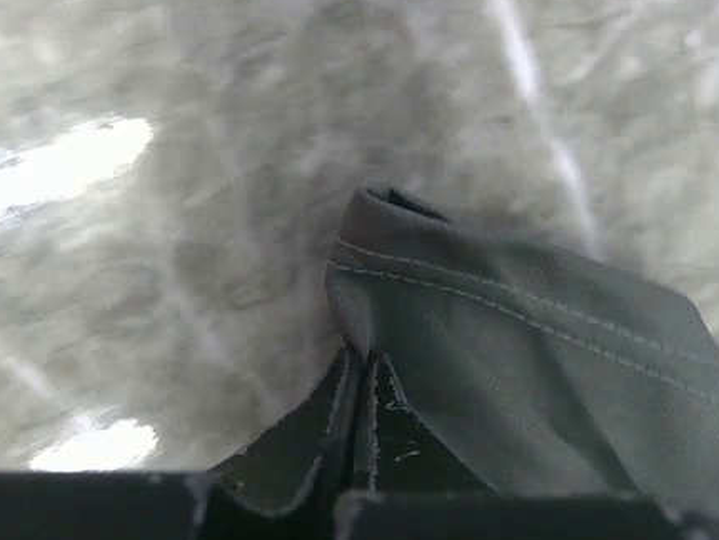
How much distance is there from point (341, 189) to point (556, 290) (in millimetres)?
54

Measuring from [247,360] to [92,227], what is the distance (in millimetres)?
43

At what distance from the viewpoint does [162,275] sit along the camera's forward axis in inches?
5.48

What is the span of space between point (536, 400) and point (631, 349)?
0.085 ft

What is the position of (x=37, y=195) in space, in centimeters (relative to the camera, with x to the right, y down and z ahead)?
(-6.3, -1.4, 13.0)

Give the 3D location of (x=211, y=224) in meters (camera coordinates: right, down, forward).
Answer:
(-0.031, -0.010, 0.139)

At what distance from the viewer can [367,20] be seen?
13.6cm

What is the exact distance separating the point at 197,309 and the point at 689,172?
0.124m

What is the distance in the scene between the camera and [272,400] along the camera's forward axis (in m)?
0.151

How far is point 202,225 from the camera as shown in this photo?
0.455ft

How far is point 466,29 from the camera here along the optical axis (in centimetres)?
14.1

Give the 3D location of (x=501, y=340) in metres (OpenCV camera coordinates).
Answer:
(0.033, 0.017, 0.151)

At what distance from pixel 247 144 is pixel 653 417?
0.117m

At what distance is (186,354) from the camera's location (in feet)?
0.474

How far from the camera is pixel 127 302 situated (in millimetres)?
139

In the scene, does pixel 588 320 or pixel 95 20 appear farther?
pixel 588 320

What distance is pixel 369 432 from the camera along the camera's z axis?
3.74 inches

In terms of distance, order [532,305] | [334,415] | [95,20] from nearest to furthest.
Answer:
[334,415]
[95,20]
[532,305]

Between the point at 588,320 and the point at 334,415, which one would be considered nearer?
the point at 334,415

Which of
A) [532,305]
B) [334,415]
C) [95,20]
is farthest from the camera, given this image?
[532,305]

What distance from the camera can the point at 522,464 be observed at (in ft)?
0.530

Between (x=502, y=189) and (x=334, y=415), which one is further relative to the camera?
(x=502, y=189)

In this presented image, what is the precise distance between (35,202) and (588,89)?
0.121 m
